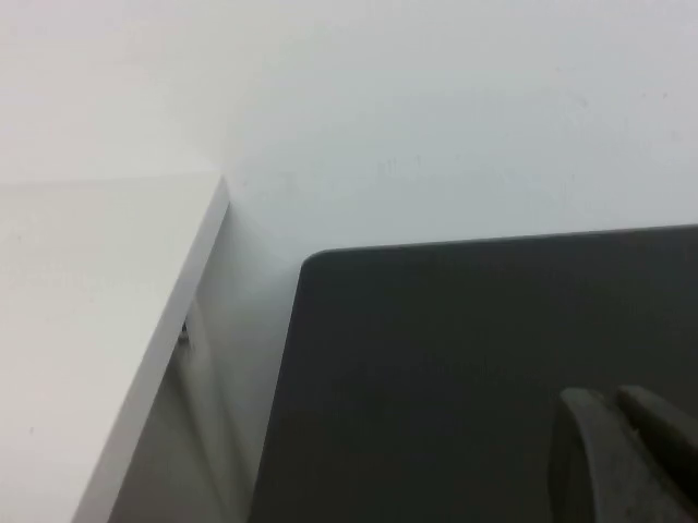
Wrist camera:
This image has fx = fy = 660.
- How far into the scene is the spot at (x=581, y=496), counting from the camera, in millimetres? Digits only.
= 97
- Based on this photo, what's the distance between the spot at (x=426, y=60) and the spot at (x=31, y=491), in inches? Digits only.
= 18.2
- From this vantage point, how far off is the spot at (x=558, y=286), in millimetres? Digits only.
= 643
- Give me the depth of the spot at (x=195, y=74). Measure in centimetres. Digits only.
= 62.6
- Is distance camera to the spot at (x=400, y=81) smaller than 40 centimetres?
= No
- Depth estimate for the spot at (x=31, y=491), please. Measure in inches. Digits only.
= 14.4
